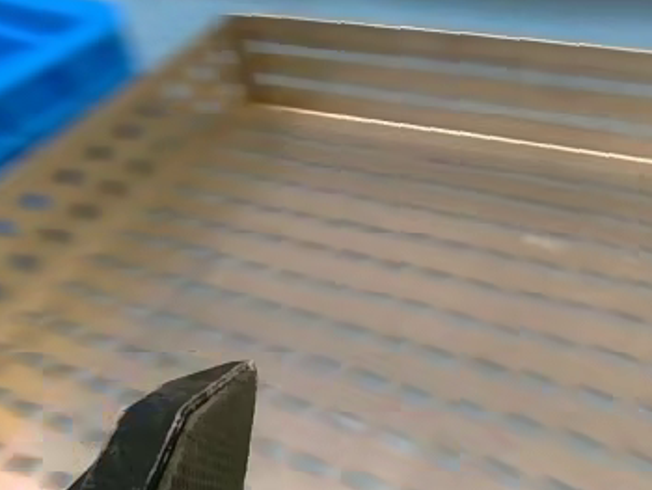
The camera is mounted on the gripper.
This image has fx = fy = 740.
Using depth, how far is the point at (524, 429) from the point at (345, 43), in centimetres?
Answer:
My estimate is 17.3 centimetres.
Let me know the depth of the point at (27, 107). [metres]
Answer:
About 0.250 metres from the camera.
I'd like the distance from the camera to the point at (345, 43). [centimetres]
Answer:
That's 28.9 centimetres.
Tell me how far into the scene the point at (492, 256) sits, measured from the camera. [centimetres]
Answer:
It's roughly 22.0 centimetres from the lens.
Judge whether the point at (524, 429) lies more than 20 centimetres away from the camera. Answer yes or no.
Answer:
no
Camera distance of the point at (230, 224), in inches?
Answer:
10.2 inches, roughly.
